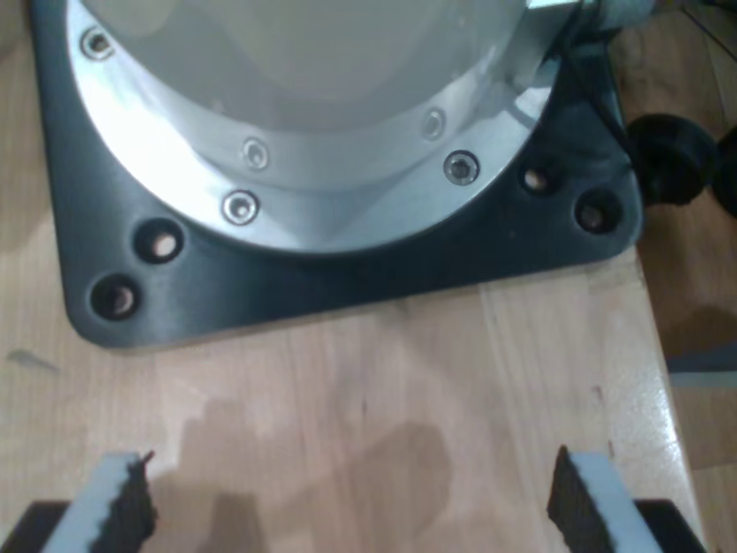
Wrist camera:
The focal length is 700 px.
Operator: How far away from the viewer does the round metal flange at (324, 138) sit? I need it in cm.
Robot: 10.6
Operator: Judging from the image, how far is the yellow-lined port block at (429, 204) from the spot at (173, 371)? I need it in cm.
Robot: Yellow-lined port block not visible.
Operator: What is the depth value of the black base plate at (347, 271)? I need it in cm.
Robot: 16.5
